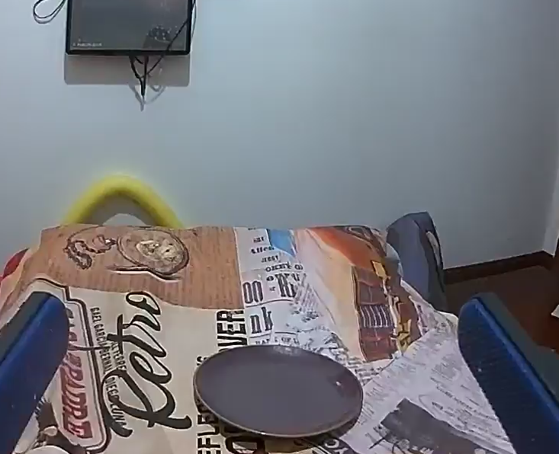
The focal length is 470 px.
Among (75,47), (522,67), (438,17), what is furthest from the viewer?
(522,67)

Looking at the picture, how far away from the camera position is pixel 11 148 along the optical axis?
1.356 meters

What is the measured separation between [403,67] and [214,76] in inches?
28.56

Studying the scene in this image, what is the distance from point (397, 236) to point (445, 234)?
0.402 meters

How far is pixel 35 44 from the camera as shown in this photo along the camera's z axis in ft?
4.167

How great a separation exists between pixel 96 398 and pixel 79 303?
8.04 inches

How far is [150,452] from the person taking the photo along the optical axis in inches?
16.58

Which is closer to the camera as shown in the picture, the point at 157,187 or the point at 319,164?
the point at 157,187

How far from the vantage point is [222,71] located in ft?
4.871

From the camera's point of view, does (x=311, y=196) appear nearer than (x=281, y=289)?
No

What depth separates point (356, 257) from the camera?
2.819 feet

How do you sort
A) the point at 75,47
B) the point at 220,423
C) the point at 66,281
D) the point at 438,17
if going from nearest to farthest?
1. the point at 220,423
2. the point at 66,281
3. the point at 75,47
4. the point at 438,17

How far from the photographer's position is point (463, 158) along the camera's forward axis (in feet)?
6.236

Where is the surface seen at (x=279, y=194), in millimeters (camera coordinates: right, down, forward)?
(0, -117, 1699)

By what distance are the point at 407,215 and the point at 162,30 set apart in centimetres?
110.4

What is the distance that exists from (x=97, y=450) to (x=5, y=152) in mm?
1271

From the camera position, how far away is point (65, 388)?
0.474 m

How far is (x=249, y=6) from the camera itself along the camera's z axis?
143.5 centimetres

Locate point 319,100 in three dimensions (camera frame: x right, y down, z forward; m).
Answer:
(0.143, -0.448, 1.619)

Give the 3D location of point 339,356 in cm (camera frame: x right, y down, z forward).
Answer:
(8.2, 17.8, 62.2)

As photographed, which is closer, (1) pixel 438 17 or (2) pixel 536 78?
(1) pixel 438 17

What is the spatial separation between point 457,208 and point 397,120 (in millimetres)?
531

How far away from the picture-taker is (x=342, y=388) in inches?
21.43
